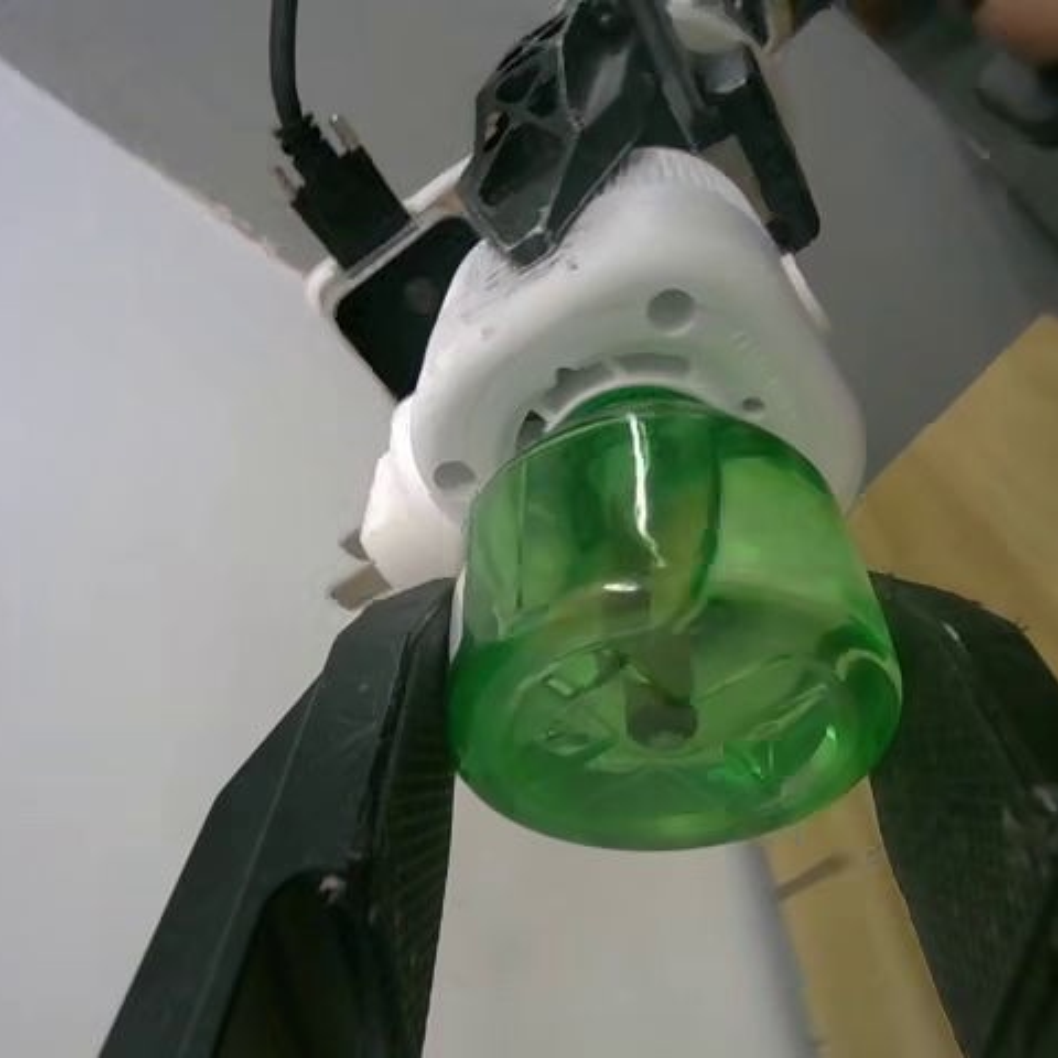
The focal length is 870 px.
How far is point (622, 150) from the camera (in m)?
0.117
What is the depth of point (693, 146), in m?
0.155
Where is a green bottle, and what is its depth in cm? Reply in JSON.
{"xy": [675, 671], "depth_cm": 7.5}
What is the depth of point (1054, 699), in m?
0.069
